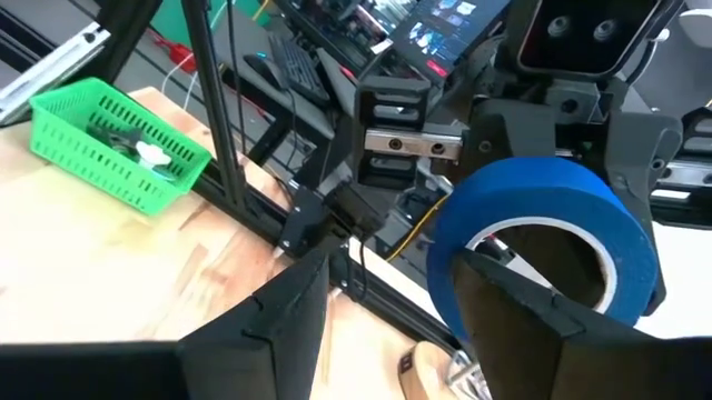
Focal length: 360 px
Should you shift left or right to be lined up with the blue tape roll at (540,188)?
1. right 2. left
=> 1
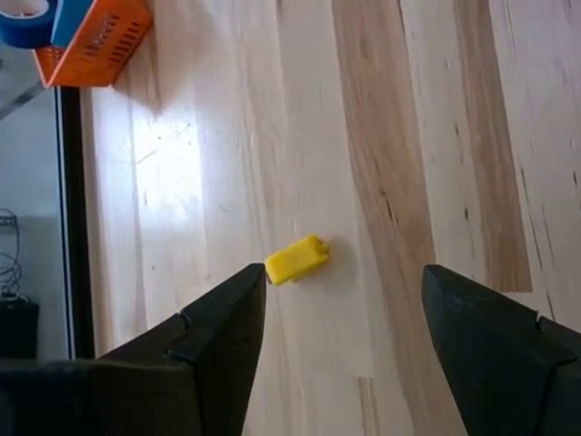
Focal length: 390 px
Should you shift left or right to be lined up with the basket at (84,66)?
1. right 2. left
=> 2
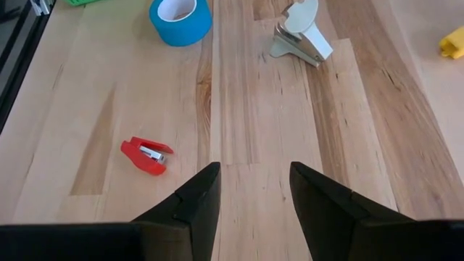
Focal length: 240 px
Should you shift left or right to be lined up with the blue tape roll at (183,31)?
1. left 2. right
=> 1
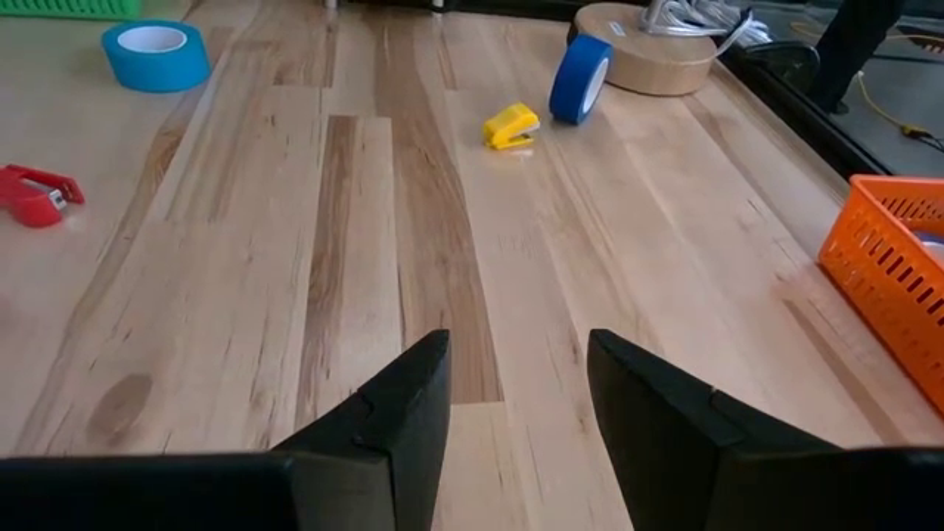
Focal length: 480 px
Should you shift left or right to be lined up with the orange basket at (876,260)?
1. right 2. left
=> 1
